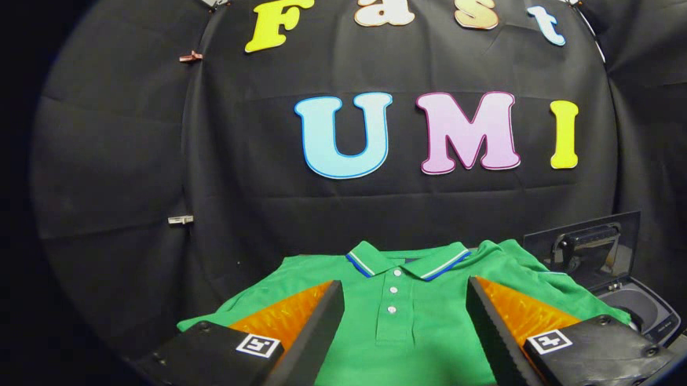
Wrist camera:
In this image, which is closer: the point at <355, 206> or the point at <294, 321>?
point at <294, 321>

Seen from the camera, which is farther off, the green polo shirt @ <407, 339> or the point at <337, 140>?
point at <337, 140>

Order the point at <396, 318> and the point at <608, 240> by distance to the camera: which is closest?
point at <396, 318>

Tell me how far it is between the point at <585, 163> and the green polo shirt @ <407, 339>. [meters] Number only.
1.042

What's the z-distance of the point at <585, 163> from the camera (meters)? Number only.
0.669

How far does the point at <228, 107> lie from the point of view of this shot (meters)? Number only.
0.876

